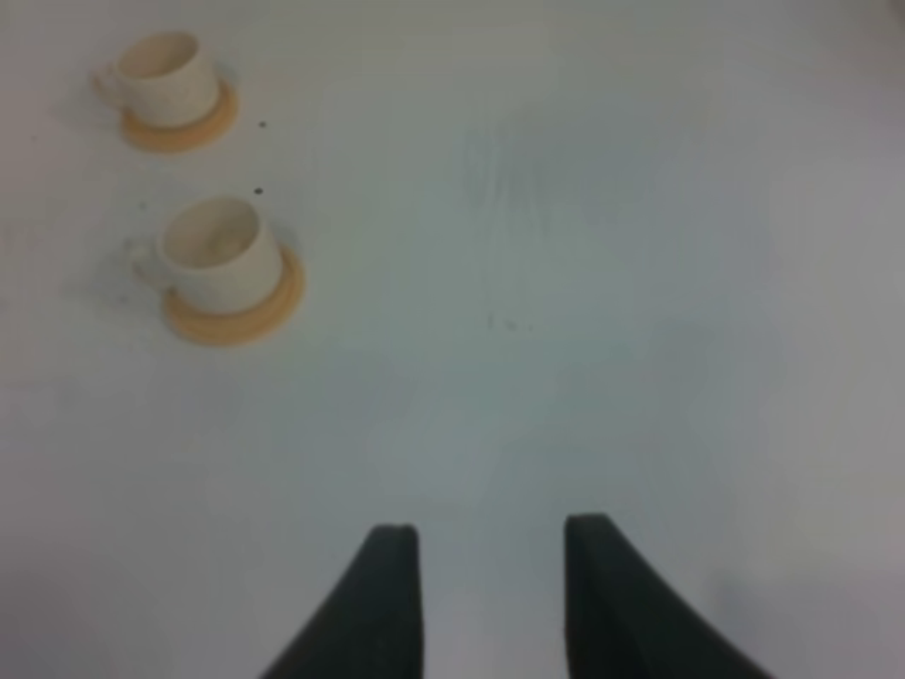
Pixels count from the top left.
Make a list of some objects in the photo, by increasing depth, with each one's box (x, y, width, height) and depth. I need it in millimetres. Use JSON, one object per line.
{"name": "round wooden coaster", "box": [163, 246, 142, 101], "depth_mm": 464}
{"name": "white cup", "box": [126, 197, 157, 118], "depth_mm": 478}
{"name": "white cup", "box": [93, 33, 126, 96], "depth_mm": 541}
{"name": "round wooden coaster", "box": [120, 79, 119, 74], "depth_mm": 581}

